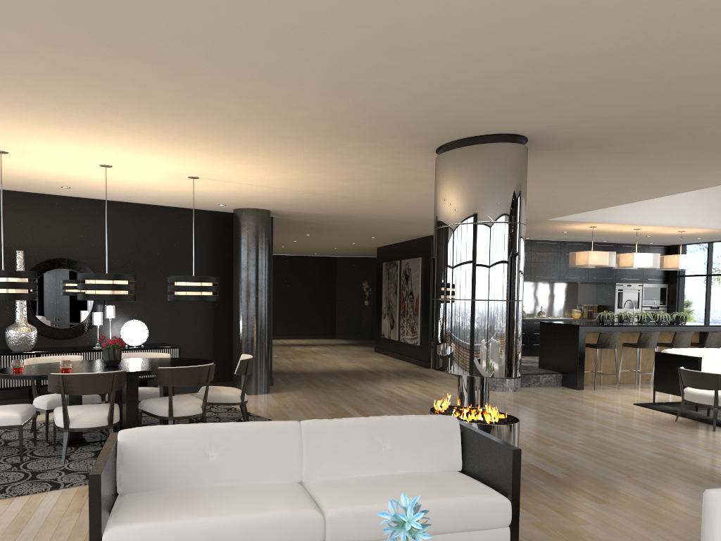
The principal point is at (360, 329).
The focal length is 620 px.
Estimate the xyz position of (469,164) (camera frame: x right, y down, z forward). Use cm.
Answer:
(84, -127, 478)

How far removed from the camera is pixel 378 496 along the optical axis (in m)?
3.10

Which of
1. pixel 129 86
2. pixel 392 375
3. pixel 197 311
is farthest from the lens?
pixel 392 375

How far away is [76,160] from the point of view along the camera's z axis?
5.89m

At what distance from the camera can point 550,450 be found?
20.2ft

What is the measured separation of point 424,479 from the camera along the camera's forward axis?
135 inches

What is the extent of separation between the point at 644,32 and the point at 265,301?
6.99 metres

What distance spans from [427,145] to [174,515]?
139 inches

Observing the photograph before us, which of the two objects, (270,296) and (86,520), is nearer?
(86,520)

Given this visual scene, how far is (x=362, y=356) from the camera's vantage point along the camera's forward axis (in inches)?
592

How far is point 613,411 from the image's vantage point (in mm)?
8362

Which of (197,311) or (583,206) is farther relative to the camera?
(197,311)

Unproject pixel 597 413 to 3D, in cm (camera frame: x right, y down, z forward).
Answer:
(310, 110, 813)

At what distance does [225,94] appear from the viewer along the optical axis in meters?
3.83

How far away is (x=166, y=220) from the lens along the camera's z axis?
29.3 ft

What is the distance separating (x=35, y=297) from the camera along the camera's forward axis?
566 centimetres

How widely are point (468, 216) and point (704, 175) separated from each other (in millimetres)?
2929

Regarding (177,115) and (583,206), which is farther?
(583,206)

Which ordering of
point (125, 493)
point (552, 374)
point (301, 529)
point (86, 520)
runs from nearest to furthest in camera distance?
point (301, 529), point (125, 493), point (86, 520), point (552, 374)

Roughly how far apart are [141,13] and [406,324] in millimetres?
11473

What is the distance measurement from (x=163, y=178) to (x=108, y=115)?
2432 millimetres

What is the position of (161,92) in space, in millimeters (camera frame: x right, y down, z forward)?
(-1223, -1459, 3822)

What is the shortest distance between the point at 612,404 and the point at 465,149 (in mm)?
5489
